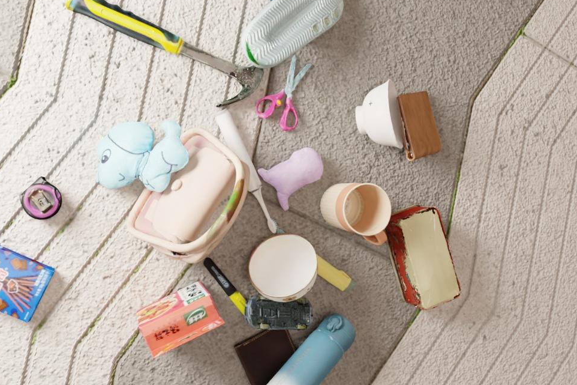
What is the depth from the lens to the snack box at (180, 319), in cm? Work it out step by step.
Edges: (142, 334), (213, 300)
Actual size across the line of sight ≈ 11.9 cm
Size in pixels = √((213 - 142)² + (334 - 300)²) = 79 px
Focal length ≈ 550 px
Distance from the camera = focal length · actual size / size in pixels = 550 · 11.9 / 79 = 82.8 cm
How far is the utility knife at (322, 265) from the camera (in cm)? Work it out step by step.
Edges: (276, 232), (353, 284)
Actual size across the line of sight ≈ 16.0 cm
Size in pixels = √((353 - 276)² + (284 - 232)²) = 93 px
Distance from the camera = focal length · actual size / size in pixels = 550 · 16.0 / 93 = 94.6 cm
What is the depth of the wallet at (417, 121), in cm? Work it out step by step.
Edges: (415, 92), (424, 156)
Actual size across the line of sight ≈ 11.4 cm
Size in pixels = √((424 - 415)² + (156 - 92)²) = 65 px
Distance from the camera = focal length · actual size / size in pixels = 550 · 11.4 / 65 = 96.5 cm
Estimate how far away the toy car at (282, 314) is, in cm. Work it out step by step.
Edges: (244, 311), (312, 315)
Actual size across the line of sight ≈ 11.4 cm
Size in pixels = √((312 - 244)² + (315 - 311)²) = 68 px
Distance from the camera = focal length · actual size / size in pixels = 550 · 11.4 / 68 = 92.2 cm
